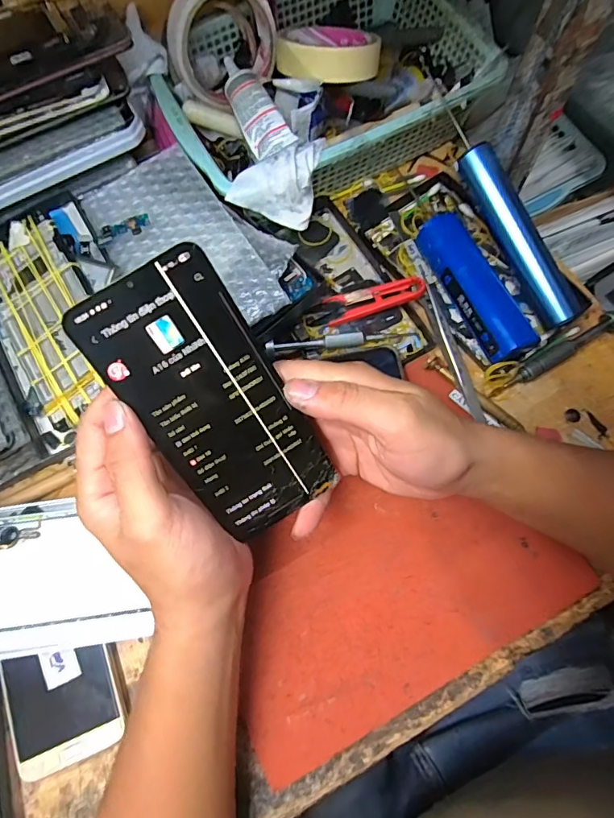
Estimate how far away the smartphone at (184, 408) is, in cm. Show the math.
Opposite edges: (125, 275), (282, 520)
True size across the view ≈ 15.6 cm
Size in the image = √((282 - 125)² + (520 - 275)²) = 291 px
Focal length ≈ 470 px
Distance from the camera = focal length · true size / size in the image = 470 · 15.6 / 291 = 25.2 cm
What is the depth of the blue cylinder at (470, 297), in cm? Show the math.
Opposite edges: (428, 220), (519, 356)
True size across the view ≈ 13.5 cm
Size in the image = √((519 - 428)² + (356 - 220)²) = 164 px
Distance from the camera = focal length · true size / size in the image = 470 · 13.5 / 164 = 38.7 cm
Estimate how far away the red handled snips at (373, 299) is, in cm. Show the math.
Opposite edges: (306, 320), (426, 285)
True size across the view ≈ 10.3 cm
Size in the image = √((426 - 306)² + (320 - 285)²) = 125 px
Distance from the camera = focal length · true size / size in the image = 470 · 10.3 / 125 = 38.7 cm
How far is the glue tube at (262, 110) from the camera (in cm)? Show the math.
Opposite edges: (224, 58), (278, 152)
True size across the view ≈ 9.0 cm
Size in the image = √((278 - 224)² + (152 - 58)²) = 108 px
Distance from the camera = focal length · true size / size in the image = 470 · 9.0 / 108 = 39.2 cm
